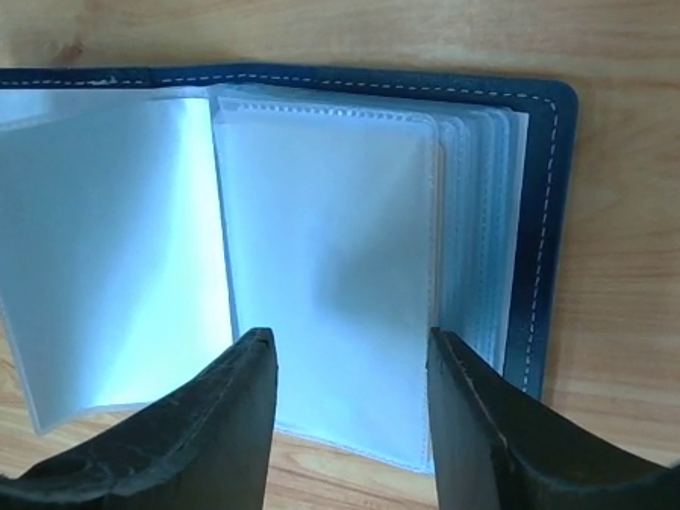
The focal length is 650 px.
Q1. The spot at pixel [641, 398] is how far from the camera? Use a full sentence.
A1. Seen from the camera, the spot at pixel [641, 398] lies at a depth of 5.9 inches.

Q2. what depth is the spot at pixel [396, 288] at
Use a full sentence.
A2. From where the picture was taken, the spot at pixel [396, 288] is about 5.9 inches away.

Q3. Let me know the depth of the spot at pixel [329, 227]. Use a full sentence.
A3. The spot at pixel [329, 227] has a depth from the camera of 5.9 inches.

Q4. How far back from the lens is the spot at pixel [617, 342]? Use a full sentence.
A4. The range from the camera to the spot at pixel [617, 342] is 5.8 inches.

